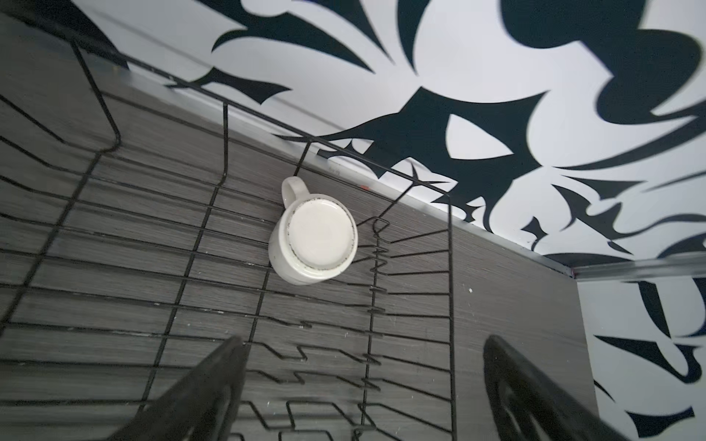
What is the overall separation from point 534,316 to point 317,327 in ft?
1.659

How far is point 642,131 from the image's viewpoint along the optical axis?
0.303 meters

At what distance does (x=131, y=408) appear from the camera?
22.0 cm

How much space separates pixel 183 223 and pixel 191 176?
50 mm

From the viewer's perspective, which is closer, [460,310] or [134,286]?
[134,286]

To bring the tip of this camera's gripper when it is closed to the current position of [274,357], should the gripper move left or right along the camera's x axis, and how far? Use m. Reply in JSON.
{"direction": "left", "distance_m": 0.099}

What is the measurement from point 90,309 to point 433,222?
476mm

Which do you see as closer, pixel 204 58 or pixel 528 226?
pixel 204 58

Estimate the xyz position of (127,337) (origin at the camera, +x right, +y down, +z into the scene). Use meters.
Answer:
(-0.220, 0.111, 0.232)

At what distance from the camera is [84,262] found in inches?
9.04

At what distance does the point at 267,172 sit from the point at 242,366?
0.289m

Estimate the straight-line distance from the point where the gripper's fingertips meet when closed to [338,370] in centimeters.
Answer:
26.4

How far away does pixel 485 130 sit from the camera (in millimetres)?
336

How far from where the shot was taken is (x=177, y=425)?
2.45 inches

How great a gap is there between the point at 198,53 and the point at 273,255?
0.806ft

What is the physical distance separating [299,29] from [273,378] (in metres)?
0.355

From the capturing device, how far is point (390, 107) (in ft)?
1.062

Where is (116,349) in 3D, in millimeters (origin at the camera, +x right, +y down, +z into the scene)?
(-225, 118, 226)

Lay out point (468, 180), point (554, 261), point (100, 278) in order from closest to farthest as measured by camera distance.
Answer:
point (100, 278) < point (468, 180) < point (554, 261)

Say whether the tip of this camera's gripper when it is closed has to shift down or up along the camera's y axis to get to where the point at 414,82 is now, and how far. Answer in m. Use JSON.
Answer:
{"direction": "up", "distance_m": 0.194}

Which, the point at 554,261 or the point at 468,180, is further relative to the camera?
the point at 554,261

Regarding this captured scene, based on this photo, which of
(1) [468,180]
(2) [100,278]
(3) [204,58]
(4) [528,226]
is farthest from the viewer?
(4) [528,226]

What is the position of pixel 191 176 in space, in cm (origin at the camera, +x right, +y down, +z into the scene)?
(-19.4, -3.8, 28.3)

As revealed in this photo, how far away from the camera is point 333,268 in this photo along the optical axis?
0.237 metres

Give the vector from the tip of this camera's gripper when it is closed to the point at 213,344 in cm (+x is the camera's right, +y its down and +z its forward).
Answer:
(-15.6, 8.1, 16.6)

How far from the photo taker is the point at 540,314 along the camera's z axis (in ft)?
1.845

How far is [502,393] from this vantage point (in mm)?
83
